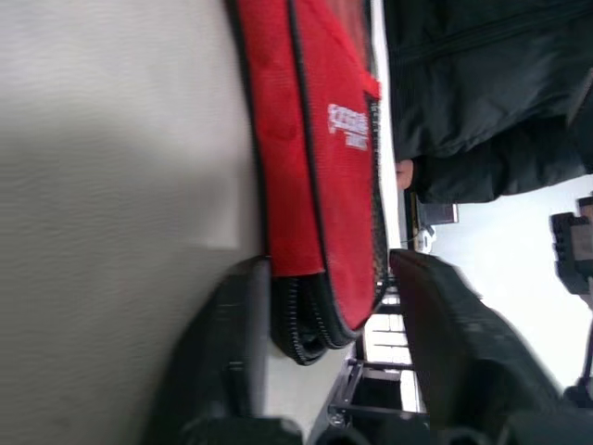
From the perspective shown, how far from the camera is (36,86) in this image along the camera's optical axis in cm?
5.7

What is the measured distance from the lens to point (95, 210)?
0.065 metres

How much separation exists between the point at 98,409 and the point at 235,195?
0.061 m

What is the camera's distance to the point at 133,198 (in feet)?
0.237

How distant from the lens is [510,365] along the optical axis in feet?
0.198

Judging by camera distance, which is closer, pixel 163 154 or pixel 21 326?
pixel 21 326

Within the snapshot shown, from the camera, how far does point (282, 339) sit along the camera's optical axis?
0.382 feet

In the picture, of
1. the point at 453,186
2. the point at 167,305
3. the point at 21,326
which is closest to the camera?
the point at 21,326

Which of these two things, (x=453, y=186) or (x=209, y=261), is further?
(x=453, y=186)

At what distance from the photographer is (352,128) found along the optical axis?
0.456 ft

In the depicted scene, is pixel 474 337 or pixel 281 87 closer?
pixel 474 337

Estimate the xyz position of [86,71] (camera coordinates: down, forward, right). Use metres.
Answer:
(-0.027, 0.064, -0.037)

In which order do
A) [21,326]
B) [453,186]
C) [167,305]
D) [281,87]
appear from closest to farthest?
[21,326], [167,305], [281,87], [453,186]

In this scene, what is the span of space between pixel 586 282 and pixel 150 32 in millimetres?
213

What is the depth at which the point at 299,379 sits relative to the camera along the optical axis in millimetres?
136

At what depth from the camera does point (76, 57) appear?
0.206 ft

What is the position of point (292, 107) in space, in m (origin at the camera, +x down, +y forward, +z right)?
(-0.034, 0.107, -0.001)

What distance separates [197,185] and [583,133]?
18.1 cm

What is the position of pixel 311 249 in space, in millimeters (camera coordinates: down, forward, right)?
(8, 113, 5)

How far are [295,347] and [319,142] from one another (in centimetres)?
6.6

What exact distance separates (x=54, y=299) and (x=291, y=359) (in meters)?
0.085

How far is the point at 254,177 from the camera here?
11.5 cm

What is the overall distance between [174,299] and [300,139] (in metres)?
0.059
